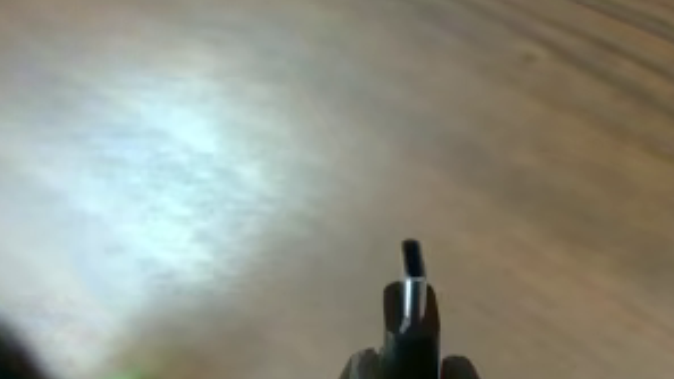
<question>How far away from the viewer does pixel (509, 28) sit?</question>
<answer>Approximately 26.3 centimeters.</answer>
<question>Tell me whether pixel (180, 296) is closer to the camera than pixel (486, 343).</question>
<answer>no</answer>
<question>Is the distance from the camera to pixel (577, 262) greater than the distance to pixel (162, 37)?</question>
<answer>no</answer>
<question>What's the distance to pixel (595, 321) from the camera position?</question>
<answer>Estimated at 27.2 centimeters.</answer>
<question>How much distance separates the camera from pixel (593, 280)?</question>
<answer>Somewhere near 26.8 centimeters.</answer>
